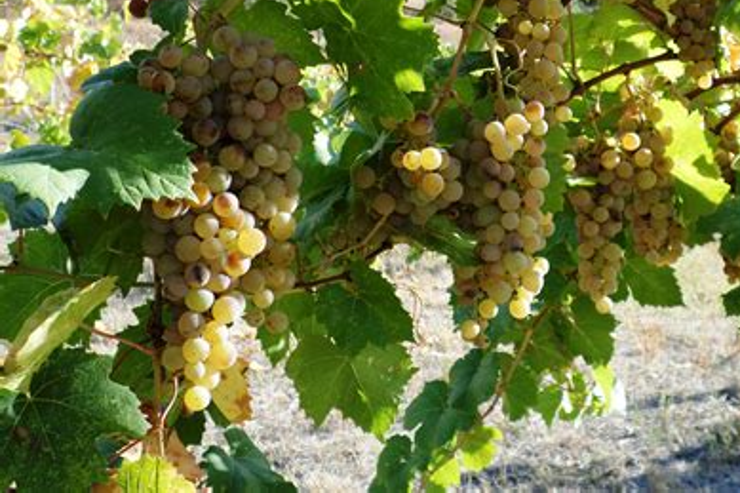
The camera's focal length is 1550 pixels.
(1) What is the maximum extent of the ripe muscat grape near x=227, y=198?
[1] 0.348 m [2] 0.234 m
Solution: [2]
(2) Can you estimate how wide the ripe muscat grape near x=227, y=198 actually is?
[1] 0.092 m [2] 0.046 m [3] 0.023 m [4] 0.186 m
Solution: [1]
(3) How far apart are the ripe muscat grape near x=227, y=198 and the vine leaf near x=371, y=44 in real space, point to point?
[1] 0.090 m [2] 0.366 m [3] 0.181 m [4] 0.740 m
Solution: [3]
